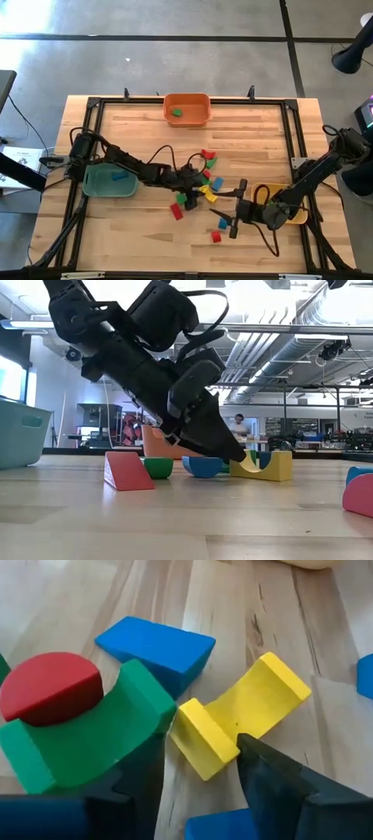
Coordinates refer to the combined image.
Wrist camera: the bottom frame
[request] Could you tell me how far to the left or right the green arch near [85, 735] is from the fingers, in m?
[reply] 0.051 m to the left or so.
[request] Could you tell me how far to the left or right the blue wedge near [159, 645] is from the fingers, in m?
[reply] 0.021 m to the left or so.
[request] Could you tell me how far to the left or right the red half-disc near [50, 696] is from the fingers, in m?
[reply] 0.059 m to the left or so.
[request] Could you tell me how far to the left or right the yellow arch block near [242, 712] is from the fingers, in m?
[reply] 0.018 m to the right or so.
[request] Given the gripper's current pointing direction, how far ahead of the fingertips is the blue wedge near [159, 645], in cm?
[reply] 3.6 cm from the fingertips.
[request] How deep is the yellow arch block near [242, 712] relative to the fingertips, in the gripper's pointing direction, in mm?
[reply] 11 mm in the pointing direction.
